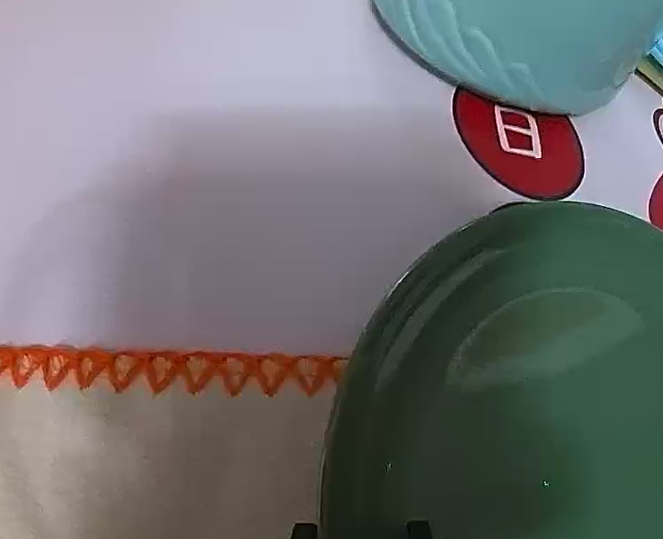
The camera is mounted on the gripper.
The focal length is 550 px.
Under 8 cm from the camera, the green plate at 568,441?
No.
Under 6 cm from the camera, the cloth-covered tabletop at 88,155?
No.
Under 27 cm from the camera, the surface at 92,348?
Yes.
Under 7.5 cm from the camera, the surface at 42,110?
No.
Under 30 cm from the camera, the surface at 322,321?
Yes.
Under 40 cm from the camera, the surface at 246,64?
Yes.
